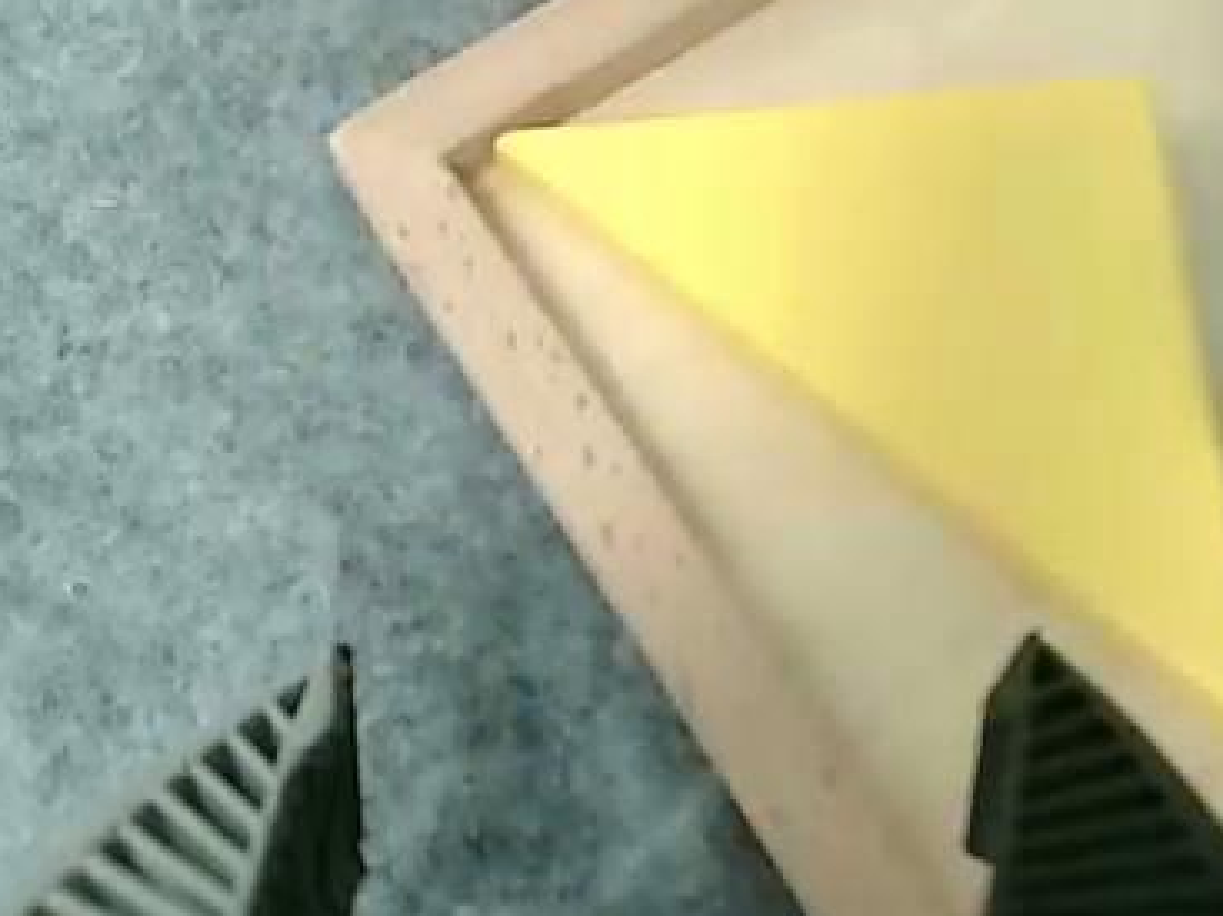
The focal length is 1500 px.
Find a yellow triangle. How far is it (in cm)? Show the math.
Pixel: (951, 261)
Endpoints: (874, 447), (1146, 105)
Apparent size = √((1146 − 874)² + (447 − 105)²) = 437 px
Actual size ≈ 4.7 cm
Distance = focal length × actual size ÷ apparent size = 1500 × 4.7 ÷ 437 = 16.1 cm
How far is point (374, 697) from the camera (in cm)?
15.6
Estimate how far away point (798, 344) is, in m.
0.154
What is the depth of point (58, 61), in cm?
18.1
